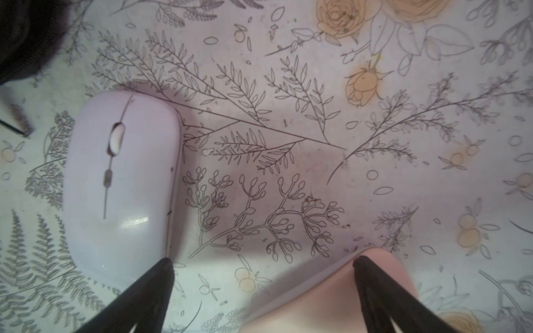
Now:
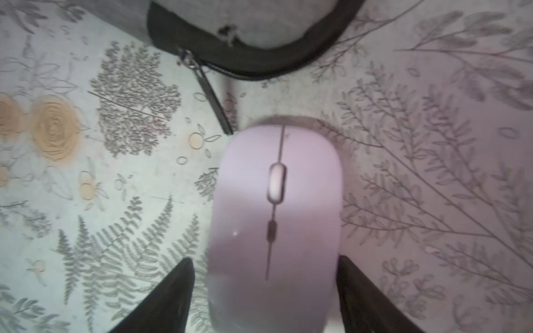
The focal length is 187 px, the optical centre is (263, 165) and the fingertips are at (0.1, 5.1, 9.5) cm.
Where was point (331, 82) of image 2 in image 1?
[80, 60]
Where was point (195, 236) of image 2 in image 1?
[47, 231]
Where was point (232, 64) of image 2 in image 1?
out of view
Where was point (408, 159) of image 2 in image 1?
[159, 92]
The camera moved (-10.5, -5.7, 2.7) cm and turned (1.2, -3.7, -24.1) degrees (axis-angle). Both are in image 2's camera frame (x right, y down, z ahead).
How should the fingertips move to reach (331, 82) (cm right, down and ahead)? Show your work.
Same point in image 1: (80, 60)
Lens distortion: small
Corrected for the turn = (80, 60) rotated by (-1.2, 3.7, 24.1) degrees = (157, 11)
Disparity in x = 157 - 331 = -174 px
Pixels from centre = 157 - 263 = -106 px
Depth = (focal length * move right - pixels from centre * move ahead) / disparity = (187 * (-10.5) - (-106) * 2.7) / (-174) = (-1963.5 - (-286.2)) / (-174) = -1677.3 / (-174) = 9.6 cm
Right of the camera ~ 3.5 cm
Down from the camera ~ -4.0 cm
Offset = (right, down, depth) - fingertips = (3.5, -4.0, 9.6) - (0.1, 5.1, 9.5) = (3.4, -9.1, 0.1) cm
Between the fingers? no
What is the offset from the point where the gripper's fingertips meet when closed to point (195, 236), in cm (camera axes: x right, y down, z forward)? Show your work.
Same point in image 1: (47, 231)
Lens distortion: small
Corrected for the turn = (47, 231) rotated by (-1.2, 3.7, 24.1) degrees = (65, 145)
Disparity in x = 65 - 195 = -130 px
Pixels from centre = 65 - 263 = -198 px
Depth = (focal length * move right - pixels from centre * move ahead) / disparity = (187 * (-10.5) - (-198) * 2.7) / (-130) = (-1963.5 - (-534.6)) / (-130) = -1428.9 / (-130) = 11.0 cm
Right of the camera ~ -4.0 cm
Down from the camera ~ 3.9 cm
Offset = (right, down, depth) - fingertips = (-4.0, 3.9, 11.0) - (0.1, 5.1, 9.5) = (-4.1, -1.2, 1.5) cm
Between the fingers? no
